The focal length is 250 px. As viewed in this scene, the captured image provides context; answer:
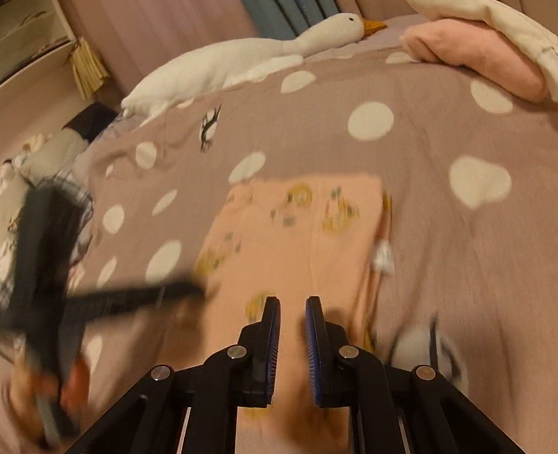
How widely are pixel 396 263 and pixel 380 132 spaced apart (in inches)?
7.87

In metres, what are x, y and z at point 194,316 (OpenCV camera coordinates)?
(-0.071, 0.072, 0.190)

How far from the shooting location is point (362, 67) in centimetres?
35.4

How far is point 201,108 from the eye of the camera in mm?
506

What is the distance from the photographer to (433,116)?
252 mm

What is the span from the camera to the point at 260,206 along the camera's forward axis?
250 mm

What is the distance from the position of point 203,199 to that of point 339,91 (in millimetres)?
272

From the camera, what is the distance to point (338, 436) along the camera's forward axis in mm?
91

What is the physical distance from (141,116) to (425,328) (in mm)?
824

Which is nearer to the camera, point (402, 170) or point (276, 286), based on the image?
point (276, 286)

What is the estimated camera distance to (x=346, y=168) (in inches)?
10.74

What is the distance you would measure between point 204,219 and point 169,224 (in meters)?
0.086

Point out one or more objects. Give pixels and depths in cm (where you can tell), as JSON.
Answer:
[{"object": "plush goose", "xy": [256, 58], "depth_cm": 57.3}, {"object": "cream cloth", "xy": [492, 18]}, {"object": "folded pink cloth", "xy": [475, 58]}]

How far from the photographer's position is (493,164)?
172 mm

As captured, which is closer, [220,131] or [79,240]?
[220,131]

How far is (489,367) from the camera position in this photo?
0.084 metres

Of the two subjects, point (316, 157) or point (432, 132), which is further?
point (316, 157)

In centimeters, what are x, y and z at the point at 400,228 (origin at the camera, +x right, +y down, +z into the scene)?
(9.3, 0.1, 17.9)
